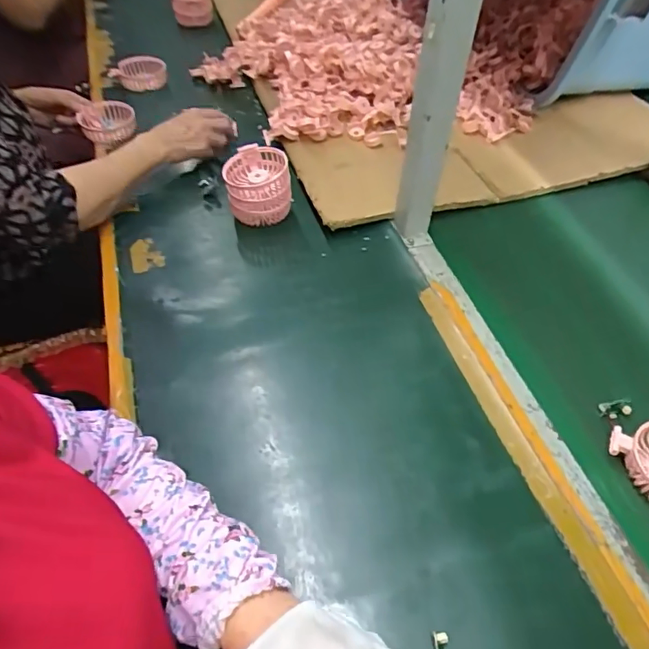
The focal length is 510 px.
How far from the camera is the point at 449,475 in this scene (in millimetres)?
502

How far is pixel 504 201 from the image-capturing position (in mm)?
772

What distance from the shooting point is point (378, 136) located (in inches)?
32.25

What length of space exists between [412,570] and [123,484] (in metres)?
0.254

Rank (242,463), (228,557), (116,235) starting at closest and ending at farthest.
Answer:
(228,557)
(242,463)
(116,235)

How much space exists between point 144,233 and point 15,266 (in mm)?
179

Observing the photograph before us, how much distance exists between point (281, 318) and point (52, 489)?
0.362m

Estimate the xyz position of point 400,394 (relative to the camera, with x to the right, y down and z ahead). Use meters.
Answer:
(0.084, 0.078, 0.563)

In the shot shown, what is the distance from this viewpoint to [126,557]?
311 mm

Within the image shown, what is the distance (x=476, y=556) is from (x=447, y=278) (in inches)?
13.61

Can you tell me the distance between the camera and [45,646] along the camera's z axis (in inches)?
9.43

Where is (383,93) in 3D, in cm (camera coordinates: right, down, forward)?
(9.9, -38.9, 85.5)

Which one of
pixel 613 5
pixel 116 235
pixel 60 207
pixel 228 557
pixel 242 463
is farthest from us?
pixel 613 5

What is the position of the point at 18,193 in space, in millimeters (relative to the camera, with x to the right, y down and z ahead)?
(-338, -145, 561)

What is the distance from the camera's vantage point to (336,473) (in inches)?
19.78

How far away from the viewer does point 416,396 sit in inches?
22.20

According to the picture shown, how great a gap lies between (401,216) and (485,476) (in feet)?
1.220

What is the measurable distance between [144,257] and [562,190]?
2.066 feet

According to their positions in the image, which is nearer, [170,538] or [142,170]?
[170,538]

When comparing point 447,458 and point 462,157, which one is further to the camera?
point 462,157

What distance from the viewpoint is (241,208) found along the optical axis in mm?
686

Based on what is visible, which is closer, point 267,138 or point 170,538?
point 170,538

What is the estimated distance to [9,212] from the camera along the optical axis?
0.562 m
